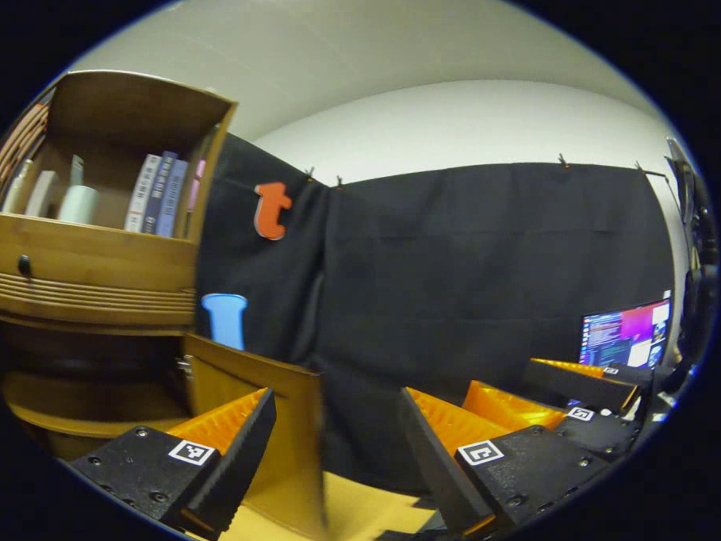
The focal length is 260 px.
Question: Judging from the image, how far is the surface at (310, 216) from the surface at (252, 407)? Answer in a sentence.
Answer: The surface at (310, 216) and the surface at (252, 407) are 85.3 cm apart.

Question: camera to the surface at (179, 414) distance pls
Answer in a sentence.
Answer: The distance from the camera to the surface at (179, 414) comes out to 26.0 cm.

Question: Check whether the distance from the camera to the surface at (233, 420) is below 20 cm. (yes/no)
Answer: Yes.

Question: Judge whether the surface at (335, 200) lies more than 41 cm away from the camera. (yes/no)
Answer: Yes.

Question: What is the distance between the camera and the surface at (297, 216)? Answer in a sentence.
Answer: The camera is separated from the surface at (297, 216) by 86.0 cm.

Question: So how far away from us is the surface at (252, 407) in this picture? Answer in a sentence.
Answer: Seen from the camera, the surface at (252, 407) lies at a depth of 11.3 cm.

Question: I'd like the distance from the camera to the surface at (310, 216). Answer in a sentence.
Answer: The z-distance from the camera to the surface at (310, 216) is 89.7 cm.

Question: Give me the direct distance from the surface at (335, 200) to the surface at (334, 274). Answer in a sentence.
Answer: The actual distance between the surface at (335, 200) and the surface at (334, 274) is close to 35.6 cm.

